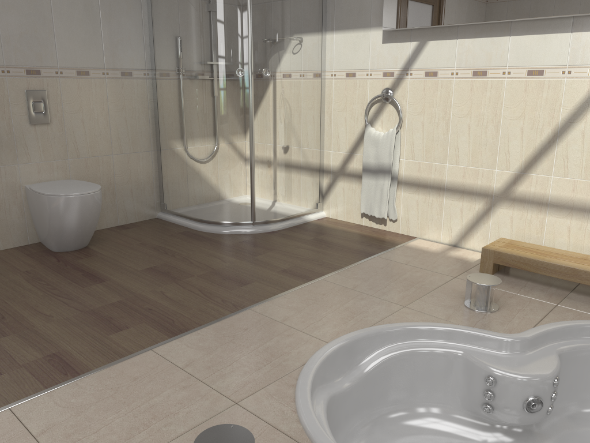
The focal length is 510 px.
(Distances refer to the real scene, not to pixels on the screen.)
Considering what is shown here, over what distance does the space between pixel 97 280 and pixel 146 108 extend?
149cm

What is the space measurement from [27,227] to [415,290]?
2.36 metres

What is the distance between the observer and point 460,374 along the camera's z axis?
6.71 ft

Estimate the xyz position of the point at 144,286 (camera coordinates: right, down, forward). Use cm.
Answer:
(-75, 32, 253)

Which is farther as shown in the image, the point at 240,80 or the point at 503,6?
the point at 240,80

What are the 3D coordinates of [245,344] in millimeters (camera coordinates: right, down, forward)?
(-191, 475, 1982)

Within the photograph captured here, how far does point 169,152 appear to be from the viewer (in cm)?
363

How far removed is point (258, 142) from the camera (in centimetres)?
335

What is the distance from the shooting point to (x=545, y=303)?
2365mm

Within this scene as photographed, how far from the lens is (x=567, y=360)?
207cm

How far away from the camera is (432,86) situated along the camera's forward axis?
310 centimetres

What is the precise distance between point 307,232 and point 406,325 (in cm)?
147

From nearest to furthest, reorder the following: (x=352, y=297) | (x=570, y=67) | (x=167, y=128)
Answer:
(x=352, y=297)
(x=570, y=67)
(x=167, y=128)

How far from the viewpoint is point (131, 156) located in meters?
3.60

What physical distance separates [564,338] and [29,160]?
9.93 ft

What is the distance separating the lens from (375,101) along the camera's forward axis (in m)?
3.40

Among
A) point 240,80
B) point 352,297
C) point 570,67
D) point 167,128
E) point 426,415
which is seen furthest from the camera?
point 167,128

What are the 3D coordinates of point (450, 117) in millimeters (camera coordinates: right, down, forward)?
(930, -623, 3062)

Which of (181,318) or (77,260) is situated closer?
(181,318)

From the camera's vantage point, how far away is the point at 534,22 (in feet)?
8.70

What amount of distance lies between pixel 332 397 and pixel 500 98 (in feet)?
6.39

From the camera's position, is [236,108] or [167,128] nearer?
[236,108]

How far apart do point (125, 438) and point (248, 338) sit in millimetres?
658
